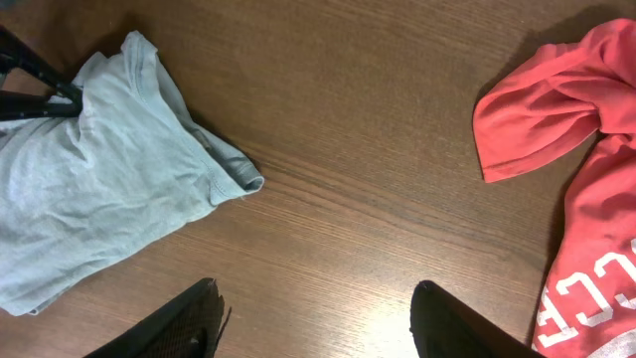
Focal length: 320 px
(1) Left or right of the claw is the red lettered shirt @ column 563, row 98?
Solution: Right
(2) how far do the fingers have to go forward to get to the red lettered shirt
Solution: 227 mm
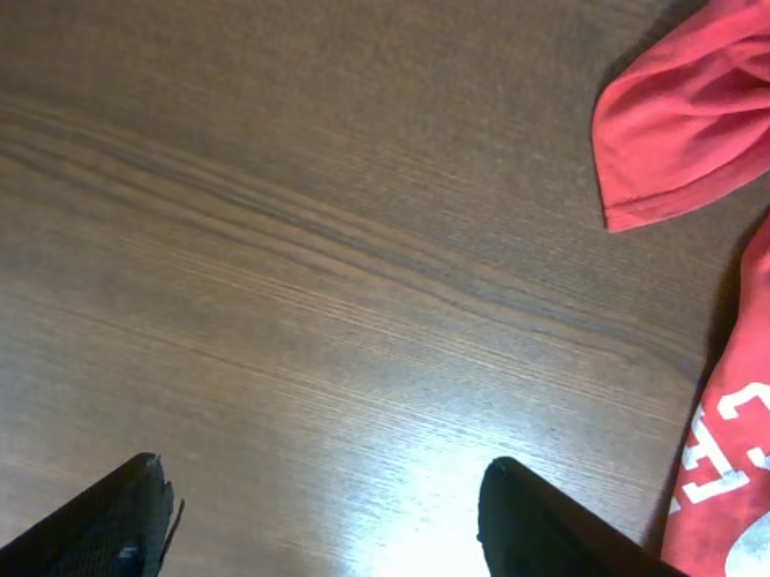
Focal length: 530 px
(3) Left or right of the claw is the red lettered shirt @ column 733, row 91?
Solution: Right
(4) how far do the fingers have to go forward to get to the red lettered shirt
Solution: 223 mm
